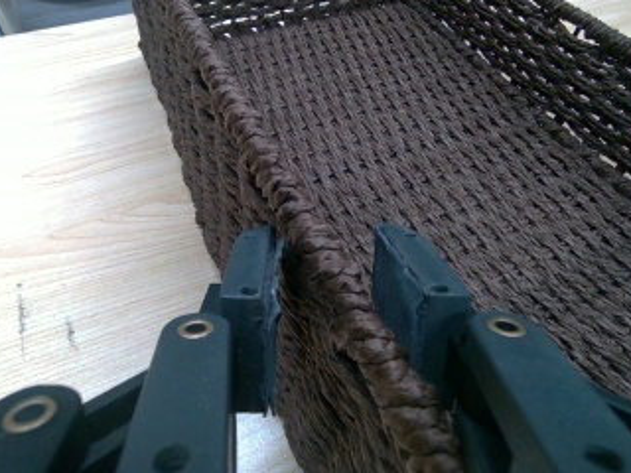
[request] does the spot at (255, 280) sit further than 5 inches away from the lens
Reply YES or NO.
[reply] NO
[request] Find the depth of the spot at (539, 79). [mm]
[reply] Close to 297 millimeters.
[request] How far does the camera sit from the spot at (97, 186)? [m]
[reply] I'd estimate 0.250 meters.
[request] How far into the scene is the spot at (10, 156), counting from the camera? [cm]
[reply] I'd estimate 25.9 centimeters.
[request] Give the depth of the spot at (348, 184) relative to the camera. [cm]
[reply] Estimated at 24.9 centimeters.
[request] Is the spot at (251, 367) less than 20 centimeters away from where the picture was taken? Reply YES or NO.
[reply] YES
